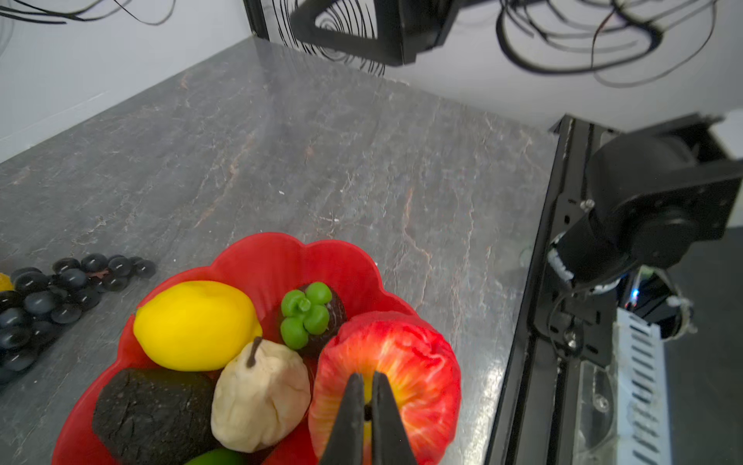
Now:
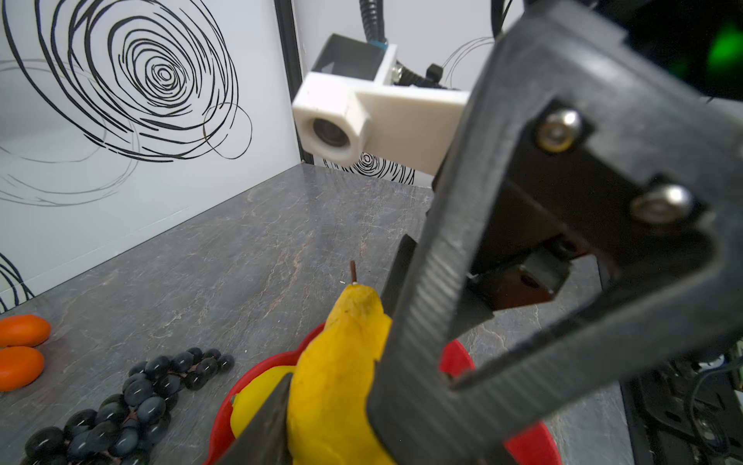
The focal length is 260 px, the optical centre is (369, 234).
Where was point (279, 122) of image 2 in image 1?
out of view
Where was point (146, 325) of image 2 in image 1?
[68, 231]
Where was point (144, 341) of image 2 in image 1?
[68, 247]
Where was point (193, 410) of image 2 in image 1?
[121, 312]
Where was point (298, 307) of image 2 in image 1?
[232, 218]
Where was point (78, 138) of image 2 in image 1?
out of view
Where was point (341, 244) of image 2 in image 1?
[285, 148]
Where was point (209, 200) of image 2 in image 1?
[134, 83]
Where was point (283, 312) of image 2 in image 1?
[215, 222]
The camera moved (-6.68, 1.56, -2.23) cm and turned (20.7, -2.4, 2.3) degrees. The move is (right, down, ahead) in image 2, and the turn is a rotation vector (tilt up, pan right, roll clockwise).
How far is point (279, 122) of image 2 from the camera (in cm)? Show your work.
In image 1: out of view, so can't triangulate
Depth: about 73.1 cm
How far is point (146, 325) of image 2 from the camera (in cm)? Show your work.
In image 1: (68, 231)
Lens distortion: small
With the camera's turn undone = (68, 231) rotated by (-20.7, 2.4, -2.3) degrees = (74, 339)
Parallax in x = 74 - 146 = -72 px
Pixels from centre = 74 - 369 = -295 px
Depth = (focal length * move right - pixels from centre * move ahead) / parallax = (260 * (-6.68) - (-295) * (-2.23)) / (-72) = (-1736.8 - 657.85) / (-72) = -2394.65 / (-72) = 33.3 cm
